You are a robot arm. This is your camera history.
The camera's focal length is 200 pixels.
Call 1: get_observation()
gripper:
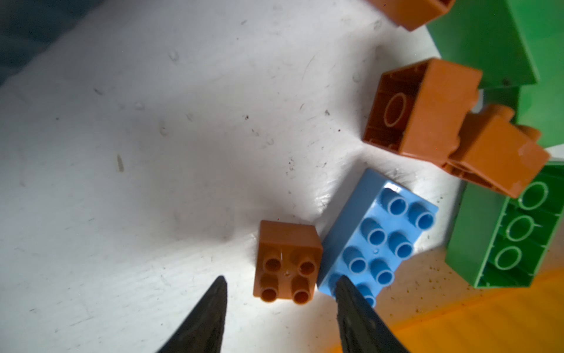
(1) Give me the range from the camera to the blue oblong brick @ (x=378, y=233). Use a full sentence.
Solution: From where the picture was taken, the blue oblong brick @ (x=378, y=233) is about 9.5 cm away.
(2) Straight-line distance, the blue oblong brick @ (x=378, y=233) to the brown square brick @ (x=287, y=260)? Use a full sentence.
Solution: The segment joining the blue oblong brick @ (x=378, y=233) and the brown square brick @ (x=287, y=260) has a length of 4.6 cm.
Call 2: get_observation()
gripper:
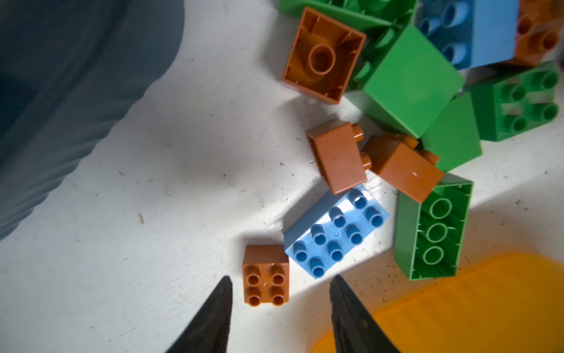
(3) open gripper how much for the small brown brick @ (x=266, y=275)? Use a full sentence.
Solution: The true width of the small brown brick @ (x=266, y=275) is 3.1 cm.
